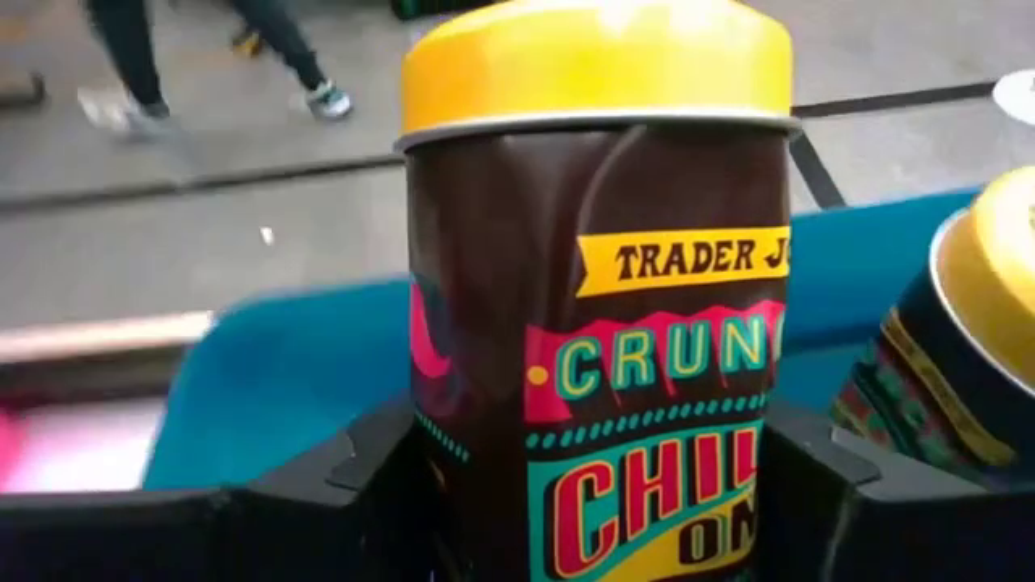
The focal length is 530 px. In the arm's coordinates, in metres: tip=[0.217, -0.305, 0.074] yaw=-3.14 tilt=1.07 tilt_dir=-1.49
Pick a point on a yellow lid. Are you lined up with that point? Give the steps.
Yellow lid: pixel (599, 65)
Spot straight below the gripper: (581, 381)
Offset right in the picture ≈ 0.007 m
Offset up in the picture ≈ -0.001 m
Picture right, in the arm's axes = (cos(yaw), sin(yaw)) = (cos(-3.14), sin(-3.14)) = (-1.000, -0.002)
Picture up, in the arm's axes = (-sin(yaw), cos(yaw)) = (0.002, -1.000)
Move = offset right * picture right + offset up * picture up = 0.007 * (-1.000, -0.002) + (-0.001) * (0.002, -1.000) = (-0.007, 0.001) m
New position = tip + move = (0.217, -0.305) + (-0.007, 0.001) = (0.210, -0.304) m
Length of the move = sqrt((-0.007)^2 + 0.001^2) = 0.007 m
Lined up (within 0.02 m)? 0.007 < 0.02, so yes
